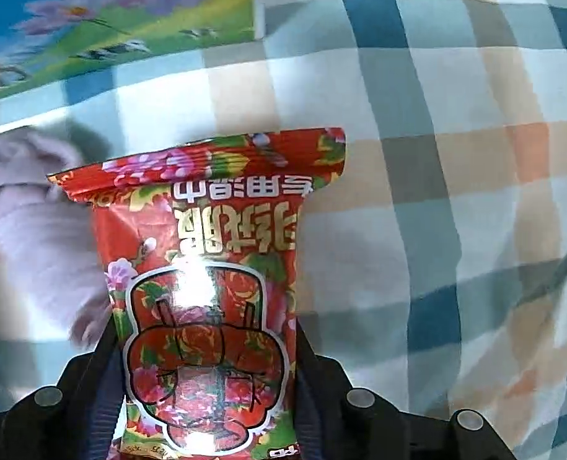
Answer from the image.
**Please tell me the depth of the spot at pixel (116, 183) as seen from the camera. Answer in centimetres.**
8.4

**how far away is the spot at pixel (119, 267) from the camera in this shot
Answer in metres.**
0.088

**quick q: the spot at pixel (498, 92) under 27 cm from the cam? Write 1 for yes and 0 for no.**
1

